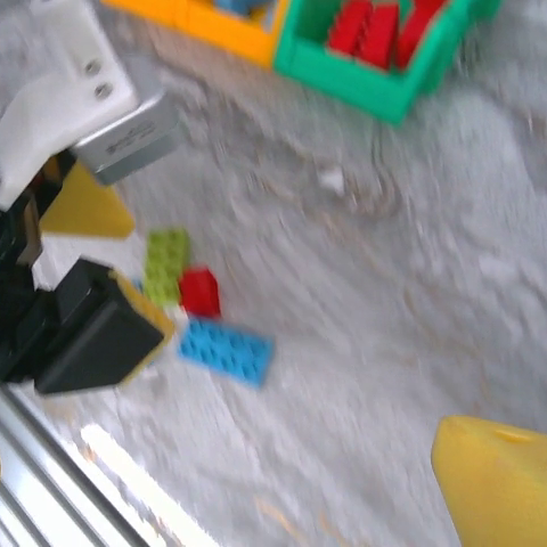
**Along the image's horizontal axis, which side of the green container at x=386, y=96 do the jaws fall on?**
Left.

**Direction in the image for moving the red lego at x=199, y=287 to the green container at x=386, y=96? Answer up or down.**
Up.

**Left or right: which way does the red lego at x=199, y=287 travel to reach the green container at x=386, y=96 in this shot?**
Right.

